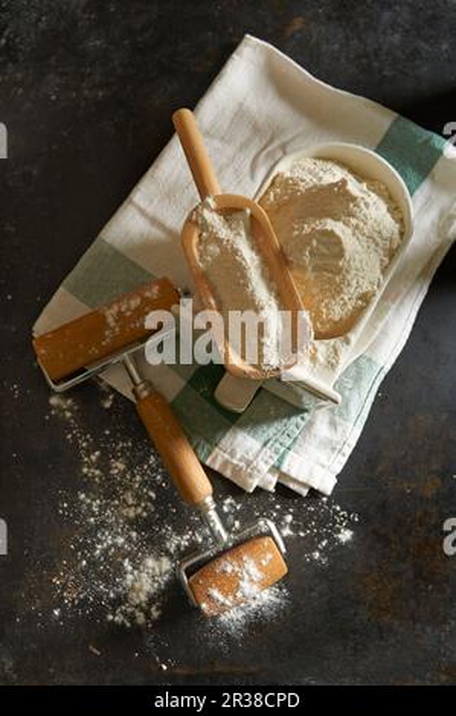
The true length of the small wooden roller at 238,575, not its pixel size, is 8.0 centimetres.
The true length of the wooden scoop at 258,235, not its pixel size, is 21.5 centimetres.
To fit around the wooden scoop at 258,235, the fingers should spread 7.0 centimetres.
